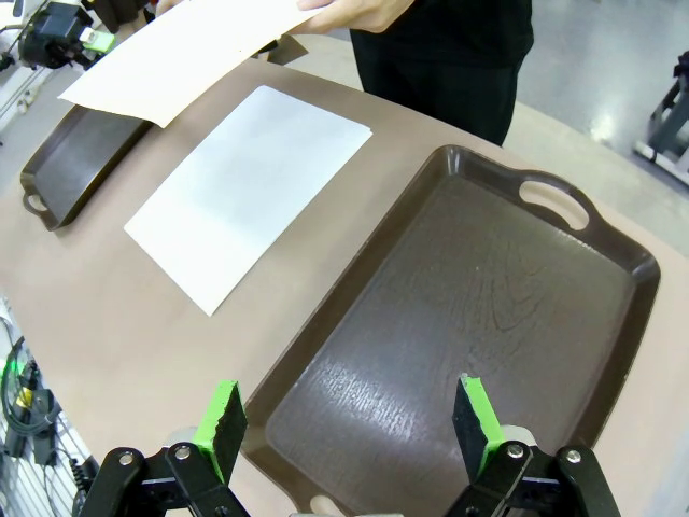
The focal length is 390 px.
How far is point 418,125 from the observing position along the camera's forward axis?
1.522 ft

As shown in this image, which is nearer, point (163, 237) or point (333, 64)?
point (163, 237)

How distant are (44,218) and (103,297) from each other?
0.23 metres

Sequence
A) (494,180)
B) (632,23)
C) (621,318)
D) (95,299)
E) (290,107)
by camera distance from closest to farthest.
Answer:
(621,318)
(494,180)
(95,299)
(290,107)
(632,23)

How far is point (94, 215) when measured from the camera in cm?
51.2

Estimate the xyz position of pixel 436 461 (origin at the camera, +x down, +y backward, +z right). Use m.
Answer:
(0.171, -0.310, 0.080)

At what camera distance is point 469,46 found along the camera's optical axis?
522mm

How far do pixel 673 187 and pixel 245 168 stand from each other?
1.88 m

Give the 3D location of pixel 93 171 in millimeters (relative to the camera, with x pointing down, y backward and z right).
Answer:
(-167, -550, -433)

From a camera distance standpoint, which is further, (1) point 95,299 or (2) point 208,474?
(1) point 95,299

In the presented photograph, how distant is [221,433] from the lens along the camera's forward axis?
0.354 ft

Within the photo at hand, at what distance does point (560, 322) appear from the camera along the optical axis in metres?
0.34

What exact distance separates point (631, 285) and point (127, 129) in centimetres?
77.3

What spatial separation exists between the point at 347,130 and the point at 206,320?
0.29m

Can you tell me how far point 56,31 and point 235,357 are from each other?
18.11 inches

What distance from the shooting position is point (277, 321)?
39.5cm

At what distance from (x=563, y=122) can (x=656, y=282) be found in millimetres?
1588

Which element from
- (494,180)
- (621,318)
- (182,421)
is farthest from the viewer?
(494,180)

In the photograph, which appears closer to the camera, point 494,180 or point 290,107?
point 494,180

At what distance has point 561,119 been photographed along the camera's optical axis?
5.078 feet

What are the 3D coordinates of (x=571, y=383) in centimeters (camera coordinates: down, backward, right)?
(10.8, -31.2, 21.2)

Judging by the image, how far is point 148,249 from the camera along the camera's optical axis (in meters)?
0.46

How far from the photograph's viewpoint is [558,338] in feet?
1.09
